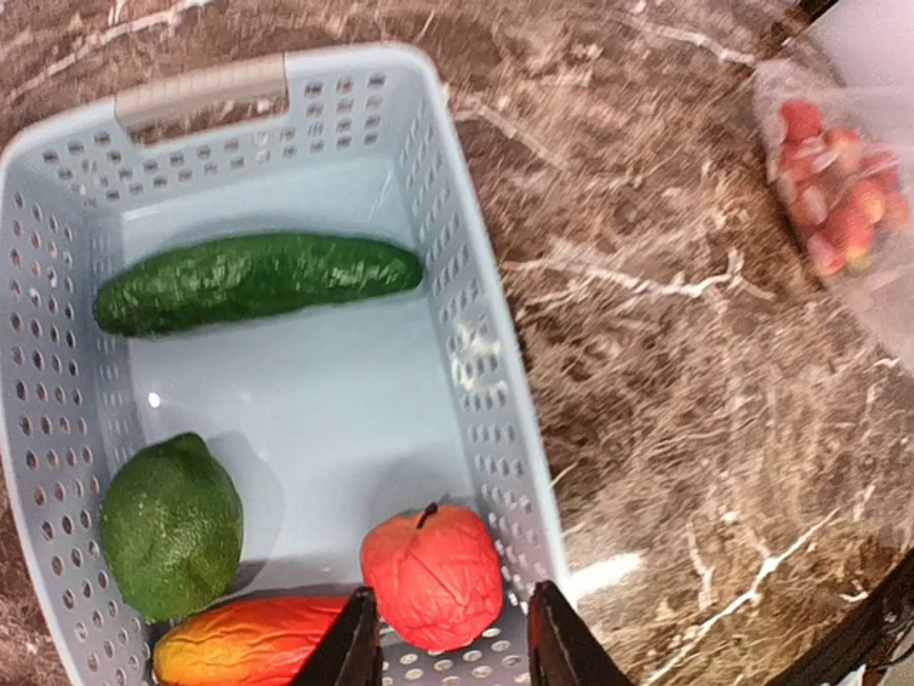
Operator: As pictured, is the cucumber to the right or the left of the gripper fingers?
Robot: left
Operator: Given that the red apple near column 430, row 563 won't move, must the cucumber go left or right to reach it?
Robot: right
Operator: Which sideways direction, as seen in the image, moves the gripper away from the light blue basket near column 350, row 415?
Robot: right
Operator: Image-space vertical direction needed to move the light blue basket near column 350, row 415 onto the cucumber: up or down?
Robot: up
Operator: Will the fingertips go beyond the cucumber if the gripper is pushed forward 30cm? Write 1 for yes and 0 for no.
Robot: 1
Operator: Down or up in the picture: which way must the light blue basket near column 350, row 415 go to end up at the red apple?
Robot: down
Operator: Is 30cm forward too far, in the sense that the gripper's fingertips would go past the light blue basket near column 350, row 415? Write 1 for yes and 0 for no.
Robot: 1
